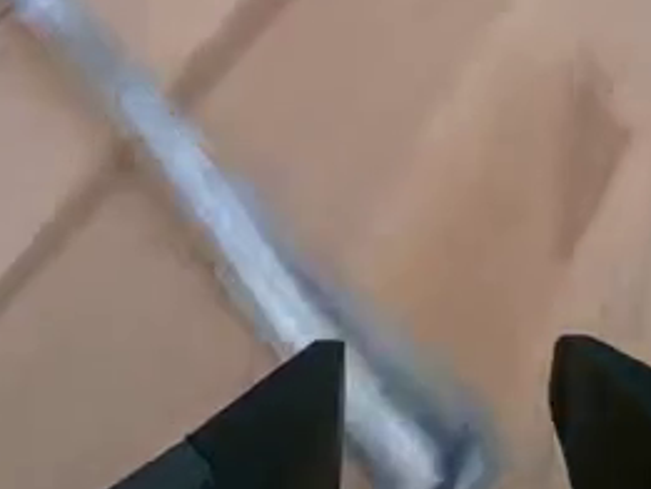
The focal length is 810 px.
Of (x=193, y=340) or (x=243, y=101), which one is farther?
(x=243, y=101)

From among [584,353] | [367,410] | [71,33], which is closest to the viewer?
[584,353]

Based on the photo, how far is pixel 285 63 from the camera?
0.15 meters

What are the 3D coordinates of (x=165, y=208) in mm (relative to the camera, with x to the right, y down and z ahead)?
(-26, -6, 135)

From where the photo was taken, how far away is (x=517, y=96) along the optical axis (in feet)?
0.53

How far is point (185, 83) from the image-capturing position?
0.15 m

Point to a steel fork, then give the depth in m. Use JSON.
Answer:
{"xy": [158, 135], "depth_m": 0.139}

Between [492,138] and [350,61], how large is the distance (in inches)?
1.23

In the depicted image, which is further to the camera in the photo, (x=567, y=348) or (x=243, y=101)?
(x=243, y=101)

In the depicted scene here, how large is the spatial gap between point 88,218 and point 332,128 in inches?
1.81

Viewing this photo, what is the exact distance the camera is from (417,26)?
0.16 meters

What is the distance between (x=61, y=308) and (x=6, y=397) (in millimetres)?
15

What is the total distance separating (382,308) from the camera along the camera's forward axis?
0.13 m

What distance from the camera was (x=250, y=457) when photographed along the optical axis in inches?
2.80

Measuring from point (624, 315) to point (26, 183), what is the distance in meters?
0.10

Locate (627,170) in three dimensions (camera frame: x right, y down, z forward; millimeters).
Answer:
(61, -15, 158)

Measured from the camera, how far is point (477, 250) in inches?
5.62

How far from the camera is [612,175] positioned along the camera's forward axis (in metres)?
0.16
